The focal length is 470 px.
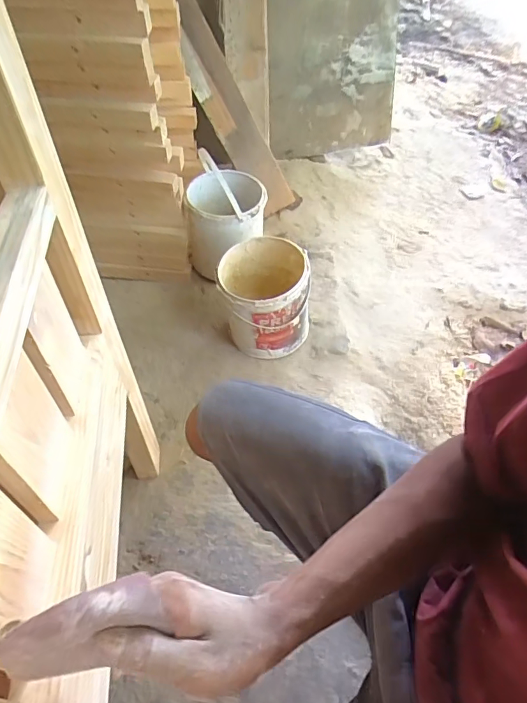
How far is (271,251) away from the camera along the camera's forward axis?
964mm

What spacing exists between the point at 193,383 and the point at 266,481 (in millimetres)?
487

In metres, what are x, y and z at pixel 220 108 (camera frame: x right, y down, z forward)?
(-0.104, -0.585, 1.131)

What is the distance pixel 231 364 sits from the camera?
1024 mm

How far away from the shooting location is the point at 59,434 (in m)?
0.438

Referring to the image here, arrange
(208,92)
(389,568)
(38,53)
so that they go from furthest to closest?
1. (208,92)
2. (38,53)
3. (389,568)

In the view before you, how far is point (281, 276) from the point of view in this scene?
1029 mm

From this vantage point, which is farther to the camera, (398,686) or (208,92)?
(208,92)

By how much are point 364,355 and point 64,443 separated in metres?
0.740

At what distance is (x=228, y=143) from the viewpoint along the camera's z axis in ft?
3.916

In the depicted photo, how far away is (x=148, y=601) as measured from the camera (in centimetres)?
28.2

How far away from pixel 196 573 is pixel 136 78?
0.807 metres

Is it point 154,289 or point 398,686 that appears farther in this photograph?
point 154,289

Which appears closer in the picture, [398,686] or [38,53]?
[398,686]

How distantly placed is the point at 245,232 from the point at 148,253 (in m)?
0.243

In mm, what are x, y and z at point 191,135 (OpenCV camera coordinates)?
(-182, -543, 1181)

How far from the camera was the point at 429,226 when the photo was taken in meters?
1.419

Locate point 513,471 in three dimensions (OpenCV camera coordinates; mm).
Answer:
(198, 95, 372)

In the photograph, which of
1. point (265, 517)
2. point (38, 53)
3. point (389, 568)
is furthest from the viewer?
point (38, 53)

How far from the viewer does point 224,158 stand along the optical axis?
48.59 inches

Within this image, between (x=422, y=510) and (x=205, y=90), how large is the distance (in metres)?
1.079

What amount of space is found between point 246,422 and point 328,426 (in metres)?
0.094

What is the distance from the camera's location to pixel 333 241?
1.229 meters
